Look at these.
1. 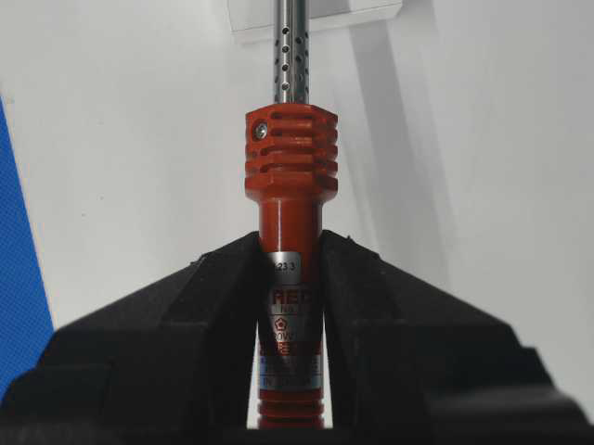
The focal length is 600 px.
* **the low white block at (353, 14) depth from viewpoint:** 7.5 inches
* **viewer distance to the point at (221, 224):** 8.3 inches
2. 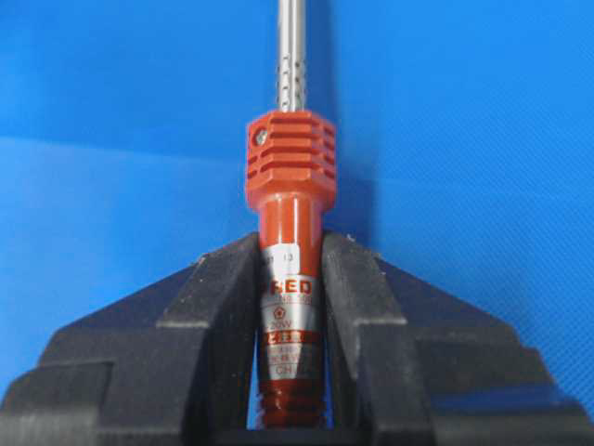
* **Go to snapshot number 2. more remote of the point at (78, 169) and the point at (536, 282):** the point at (78, 169)
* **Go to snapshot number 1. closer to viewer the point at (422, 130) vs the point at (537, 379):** the point at (537, 379)
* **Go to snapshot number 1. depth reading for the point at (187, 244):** 8.3 inches
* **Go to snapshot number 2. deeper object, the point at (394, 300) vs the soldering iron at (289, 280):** the soldering iron at (289, 280)
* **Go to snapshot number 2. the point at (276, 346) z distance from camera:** 5.6 inches
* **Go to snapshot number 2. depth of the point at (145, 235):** 6.9 inches
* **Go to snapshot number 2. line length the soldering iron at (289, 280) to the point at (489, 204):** 2.4 inches
